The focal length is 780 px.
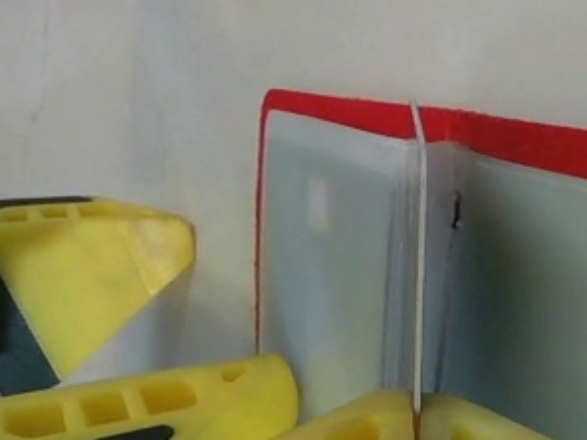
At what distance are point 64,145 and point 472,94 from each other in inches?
12.60

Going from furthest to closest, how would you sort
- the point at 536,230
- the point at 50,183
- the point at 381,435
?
the point at 50,183 > the point at 536,230 > the point at 381,435

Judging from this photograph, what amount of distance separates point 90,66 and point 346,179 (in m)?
0.249

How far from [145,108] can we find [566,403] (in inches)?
8.78

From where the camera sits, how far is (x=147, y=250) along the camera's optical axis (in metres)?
0.257

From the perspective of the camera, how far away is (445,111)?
139 mm

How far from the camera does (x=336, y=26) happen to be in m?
0.175

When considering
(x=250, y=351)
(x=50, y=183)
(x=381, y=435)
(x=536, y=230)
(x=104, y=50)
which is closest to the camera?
(x=381, y=435)

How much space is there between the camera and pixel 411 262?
13.2 cm

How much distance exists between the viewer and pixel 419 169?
12.8cm

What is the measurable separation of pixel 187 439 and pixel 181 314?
0.125 meters

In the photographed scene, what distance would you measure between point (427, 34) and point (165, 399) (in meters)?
0.088

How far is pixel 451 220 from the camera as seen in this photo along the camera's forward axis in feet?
0.433

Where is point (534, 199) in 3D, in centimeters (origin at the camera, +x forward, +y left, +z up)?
(11.2, -3.6, 0.3)

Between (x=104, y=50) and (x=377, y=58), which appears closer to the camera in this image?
(x=377, y=58)

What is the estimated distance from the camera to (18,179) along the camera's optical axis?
1.751 ft

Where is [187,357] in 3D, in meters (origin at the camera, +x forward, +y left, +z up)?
(0.265, 0.033, -0.044)

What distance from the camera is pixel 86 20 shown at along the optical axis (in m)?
0.374

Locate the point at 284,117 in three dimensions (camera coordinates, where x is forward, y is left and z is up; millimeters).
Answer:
(176, 2, 23)

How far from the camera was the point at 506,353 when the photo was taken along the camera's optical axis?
12.0 centimetres

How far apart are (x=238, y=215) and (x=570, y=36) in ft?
0.422

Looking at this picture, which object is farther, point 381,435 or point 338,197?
point 338,197

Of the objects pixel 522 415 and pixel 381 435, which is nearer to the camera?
pixel 381 435
